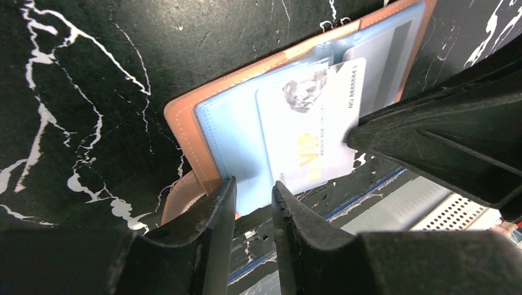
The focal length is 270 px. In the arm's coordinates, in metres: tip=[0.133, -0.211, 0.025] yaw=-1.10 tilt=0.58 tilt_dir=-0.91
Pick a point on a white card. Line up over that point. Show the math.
White card: at (309, 104)
Where the gripper would land: (247, 176)
Offset right in the picture ≈ 0.035 m
Offset up in the picture ≈ 0.040 m
Picture right, in the arm's axes = (cos(yaw), sin(yaw)) = (cos(-1.10), sin(-1.10)) = (0.454, -0.891)
Picture up, in the arm's axes = (-sin(yaw), cos(yaw)) = (0.891, 0.454)
Move = offset right · picture right + offset up · picture up = 0.035 · (0.454, -0.891) + 0.040 · (0.891, 0.454) = (0.052, -0.013) m
Goal = tip + move = (0.133, -0.211) + (0.052, -0.013) = (0.185, -0.224) m
Length of the move = √(0.052² + (-0.013)²) = 0.054 m
Lined up before moving (within 0.02 m)? 0.054 ≥ 0.02, so no
